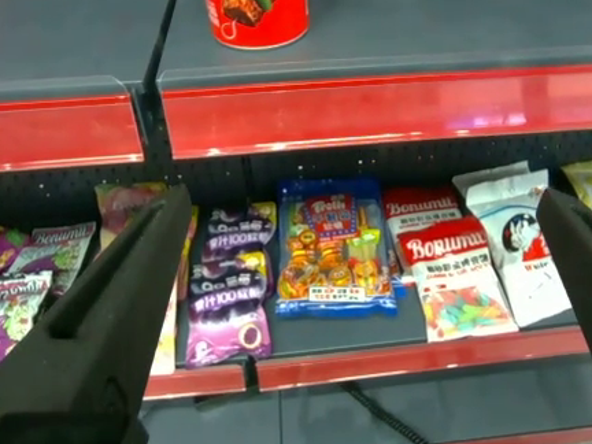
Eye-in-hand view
Question: How big is the depth gap between point [424, 178] and point [332, 266]?
Answer: 0.118 m

Question: How big is the depth gap between point [495, 274] and point [481, 3]?
Answer: 0.273 m

Question: How big is the depth gap between point [69, 193] and point [270, 48]?
Answer: 0.443 m

Question: How big is the depth gap between the candy bags located at [333, 248] and point [256, 10]?
Answer: 0.335 m

Question: Point [270, 48] from the candy bags located at [333, 248], distance?
Answer: 0.363 m

